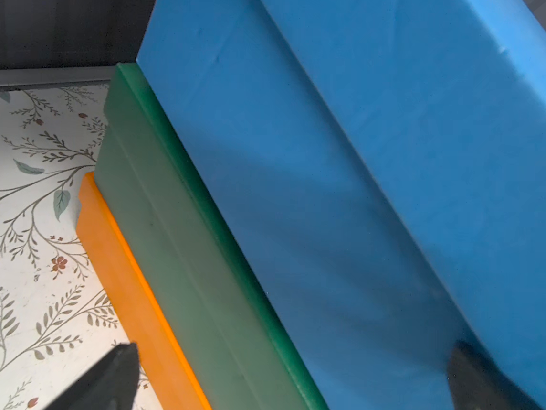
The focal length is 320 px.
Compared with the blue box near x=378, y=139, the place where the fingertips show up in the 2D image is lower.
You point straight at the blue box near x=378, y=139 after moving 3 centimetres to the right and 6 centimetres up.
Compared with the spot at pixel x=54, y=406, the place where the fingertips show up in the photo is higher.
